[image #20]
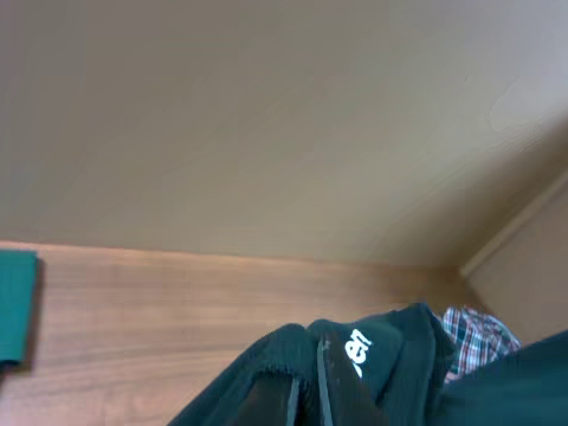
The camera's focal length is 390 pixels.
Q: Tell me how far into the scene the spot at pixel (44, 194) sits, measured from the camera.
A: roughly 64.5 cm
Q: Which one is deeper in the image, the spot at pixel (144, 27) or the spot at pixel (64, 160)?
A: the spot at pixel (64, 160)
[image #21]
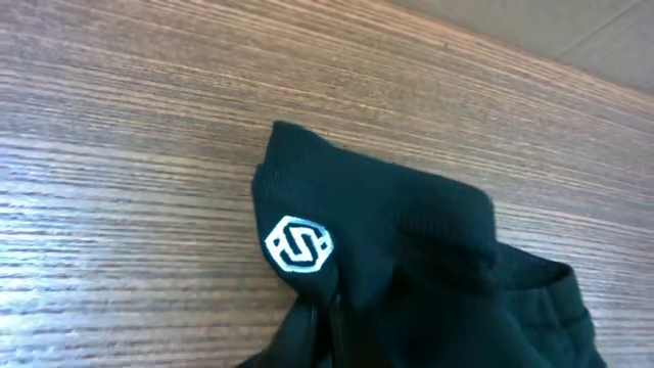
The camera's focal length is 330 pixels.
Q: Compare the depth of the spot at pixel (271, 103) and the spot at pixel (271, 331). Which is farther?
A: the spot at pixel (271, 103)
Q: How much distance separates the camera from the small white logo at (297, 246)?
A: roughly 9.9 cm
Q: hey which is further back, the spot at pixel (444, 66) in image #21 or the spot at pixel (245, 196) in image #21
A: the spot at pixel (444, 66) in image #21
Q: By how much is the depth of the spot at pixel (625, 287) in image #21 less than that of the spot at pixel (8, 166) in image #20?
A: 44.3 cm
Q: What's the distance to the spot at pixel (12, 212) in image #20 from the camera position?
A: roughly 65.5 cm
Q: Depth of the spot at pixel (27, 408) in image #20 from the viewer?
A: roughly 51.1 cm
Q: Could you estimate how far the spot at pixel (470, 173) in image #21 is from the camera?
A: roughly 14.4 cm
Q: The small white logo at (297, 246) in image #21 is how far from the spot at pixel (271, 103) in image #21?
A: roughly 5.5 cm
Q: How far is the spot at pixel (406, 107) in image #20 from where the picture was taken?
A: roughly 68.3 cm
